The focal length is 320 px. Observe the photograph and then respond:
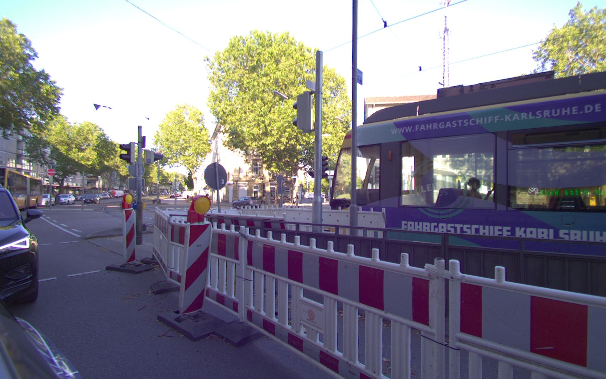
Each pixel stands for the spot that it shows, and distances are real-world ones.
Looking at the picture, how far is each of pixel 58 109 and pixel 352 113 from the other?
1761 inches

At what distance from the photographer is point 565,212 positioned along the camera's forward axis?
472cm

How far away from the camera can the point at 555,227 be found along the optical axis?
478 centimetres

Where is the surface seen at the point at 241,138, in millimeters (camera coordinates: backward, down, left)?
(-35730, -5634, 6973)

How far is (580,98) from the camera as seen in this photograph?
4.67m

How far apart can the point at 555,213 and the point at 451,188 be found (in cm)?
146

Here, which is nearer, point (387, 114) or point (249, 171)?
point (387, 114)

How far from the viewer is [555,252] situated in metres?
4.73

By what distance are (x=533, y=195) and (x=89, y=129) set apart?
252ft

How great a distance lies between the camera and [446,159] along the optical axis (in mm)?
5704

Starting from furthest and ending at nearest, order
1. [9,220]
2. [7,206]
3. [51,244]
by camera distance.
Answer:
[51,244] > [7,206] > [9,220]

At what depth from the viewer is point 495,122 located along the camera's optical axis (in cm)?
528

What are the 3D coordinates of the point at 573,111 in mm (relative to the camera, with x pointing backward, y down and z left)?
(-4717, -1104, -3966)

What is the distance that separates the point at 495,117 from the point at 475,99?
592mm

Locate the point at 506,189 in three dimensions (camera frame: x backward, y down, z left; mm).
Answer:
(-5169, -1, -3277)

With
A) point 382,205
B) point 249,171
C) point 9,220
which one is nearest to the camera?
point 9,220

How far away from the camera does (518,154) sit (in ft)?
16.6

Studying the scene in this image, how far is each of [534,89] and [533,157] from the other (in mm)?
1121

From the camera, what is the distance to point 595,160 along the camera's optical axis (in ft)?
14.9

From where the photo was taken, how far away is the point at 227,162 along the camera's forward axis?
54.5 metres

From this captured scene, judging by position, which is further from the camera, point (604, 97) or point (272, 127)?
point (272, 127)

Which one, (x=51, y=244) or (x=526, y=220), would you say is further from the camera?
(x=51, y=244)

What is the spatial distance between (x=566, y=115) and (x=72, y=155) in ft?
247
